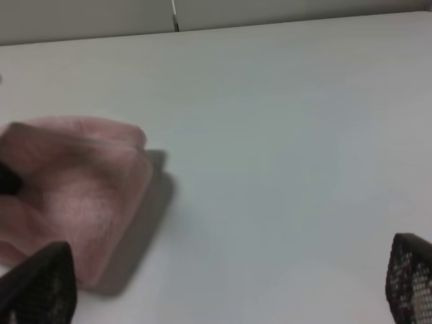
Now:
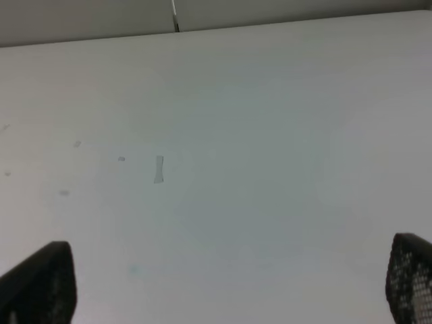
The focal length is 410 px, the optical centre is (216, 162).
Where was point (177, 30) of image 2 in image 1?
[177, 29]
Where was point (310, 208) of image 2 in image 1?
[310, 208]
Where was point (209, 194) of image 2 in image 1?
[209, 194]
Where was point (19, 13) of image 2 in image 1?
[18, 12]
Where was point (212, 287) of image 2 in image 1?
[211, 288]
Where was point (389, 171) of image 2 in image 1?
[390, 172]
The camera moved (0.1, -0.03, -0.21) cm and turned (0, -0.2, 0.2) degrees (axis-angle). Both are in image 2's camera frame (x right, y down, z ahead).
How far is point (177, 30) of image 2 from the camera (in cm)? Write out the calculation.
Same point in image 1: (177, 29)
Lens distortion: small
With the camera's turn undone = (177, 29) rotated by (0, 0.2, -0.2) degrees = (178, 29)
Shift in x = 178 - 177 = 1 px, too small to triangulate
Depth ≈ 65.5 cm
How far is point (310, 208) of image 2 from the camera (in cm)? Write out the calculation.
Same point in image 1: (310, 208)
Lens distortion: small
With the camera's turn undone = (310, 208) rotated by (0, 0.2, -0.2) degrees = (312, 208)
Shift in x = 312 - 310 = 2 px, too small to triangulate
Depth ≈ 42.9 cm
